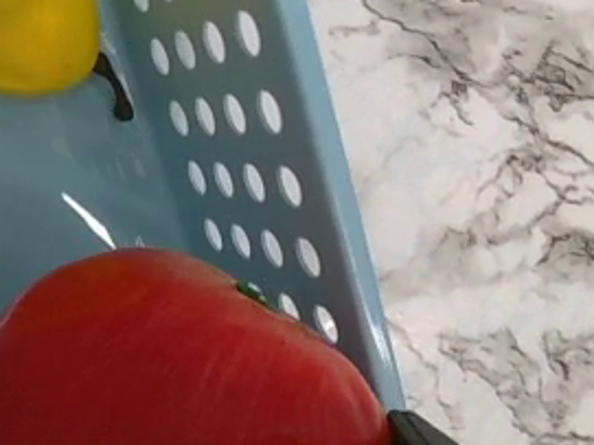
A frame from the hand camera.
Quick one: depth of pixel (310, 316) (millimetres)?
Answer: 189 millimetres or so.
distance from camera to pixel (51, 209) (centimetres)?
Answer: Its depth is about 21.5 centimetres.
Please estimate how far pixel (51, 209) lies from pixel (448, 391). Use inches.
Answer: Straight line: 5.6 inches.
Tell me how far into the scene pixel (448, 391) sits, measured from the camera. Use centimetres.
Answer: About 28.2 centimetres.
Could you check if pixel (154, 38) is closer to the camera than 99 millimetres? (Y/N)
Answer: N
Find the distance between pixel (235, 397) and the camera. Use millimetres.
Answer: 114 millimetres or so.
